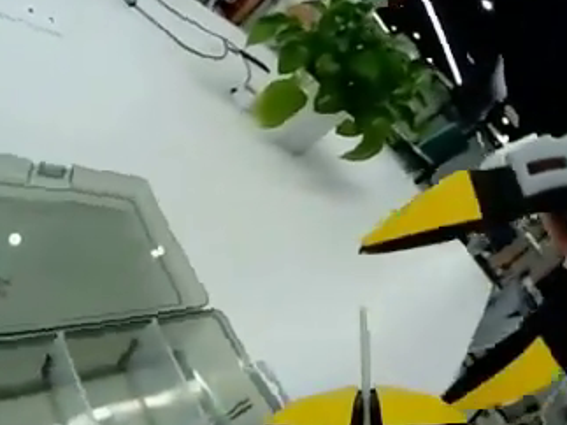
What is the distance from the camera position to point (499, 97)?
179.2cm

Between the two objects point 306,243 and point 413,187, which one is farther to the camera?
point 413,187

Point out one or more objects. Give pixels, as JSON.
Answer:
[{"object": "clear divider", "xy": [366, 359]}]

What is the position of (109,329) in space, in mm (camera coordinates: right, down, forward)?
(-88, 55, 163)

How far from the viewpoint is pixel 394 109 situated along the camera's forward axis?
569 mm

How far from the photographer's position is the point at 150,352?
184 millimetres

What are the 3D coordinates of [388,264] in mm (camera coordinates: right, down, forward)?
(189, 94, 646)

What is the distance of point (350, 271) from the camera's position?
1.650 ft

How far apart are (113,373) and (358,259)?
1.431ft

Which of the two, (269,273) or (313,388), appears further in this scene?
(269,273)

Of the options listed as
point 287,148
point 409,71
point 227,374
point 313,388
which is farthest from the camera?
point 287,148

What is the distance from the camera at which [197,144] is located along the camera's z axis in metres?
0.437

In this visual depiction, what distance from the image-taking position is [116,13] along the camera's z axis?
50.5cm

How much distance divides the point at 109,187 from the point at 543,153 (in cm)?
26.1

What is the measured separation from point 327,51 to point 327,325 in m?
0.417

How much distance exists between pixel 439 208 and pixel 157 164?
29.5 centimetres

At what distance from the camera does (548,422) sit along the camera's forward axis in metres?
1.724

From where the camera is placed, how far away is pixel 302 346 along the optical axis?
0.318 m
